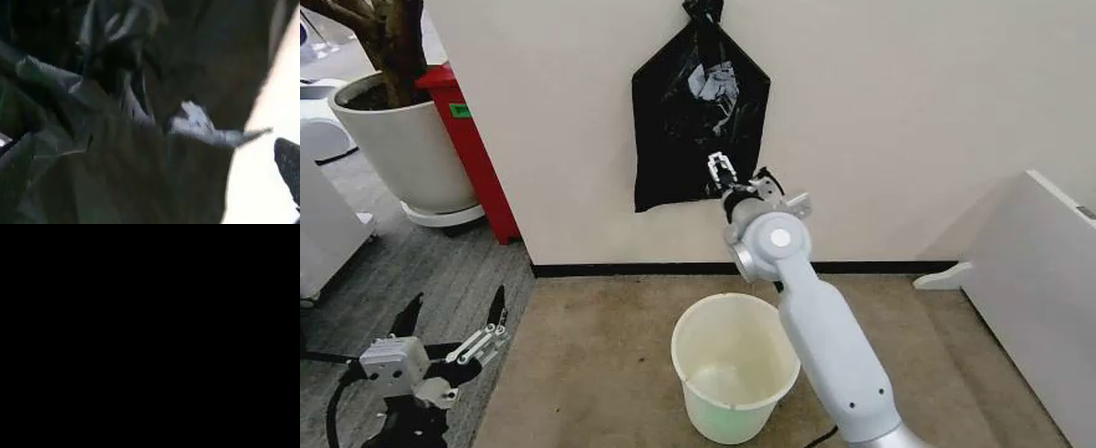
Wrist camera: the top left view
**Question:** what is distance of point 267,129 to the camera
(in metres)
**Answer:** 0.393 m

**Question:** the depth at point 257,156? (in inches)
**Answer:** 16.5 in

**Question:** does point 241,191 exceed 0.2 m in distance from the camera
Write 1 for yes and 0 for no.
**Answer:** 1

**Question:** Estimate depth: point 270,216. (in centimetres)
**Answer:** 51.4 cm

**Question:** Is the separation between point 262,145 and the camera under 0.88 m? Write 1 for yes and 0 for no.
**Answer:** 1

